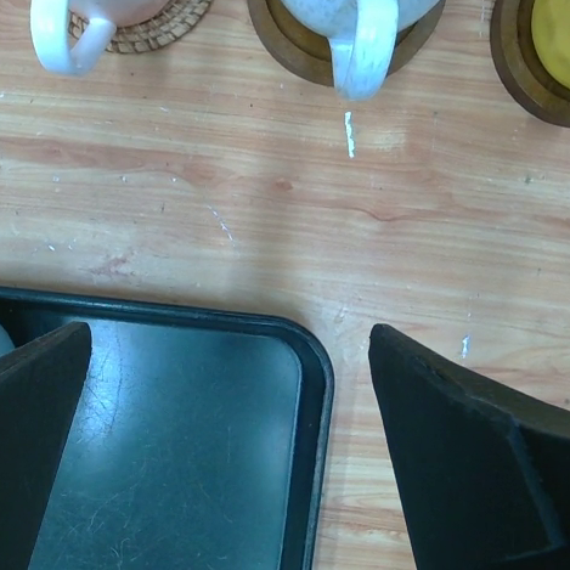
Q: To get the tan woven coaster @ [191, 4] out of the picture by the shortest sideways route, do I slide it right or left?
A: left
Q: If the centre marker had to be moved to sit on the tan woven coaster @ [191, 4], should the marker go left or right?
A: left
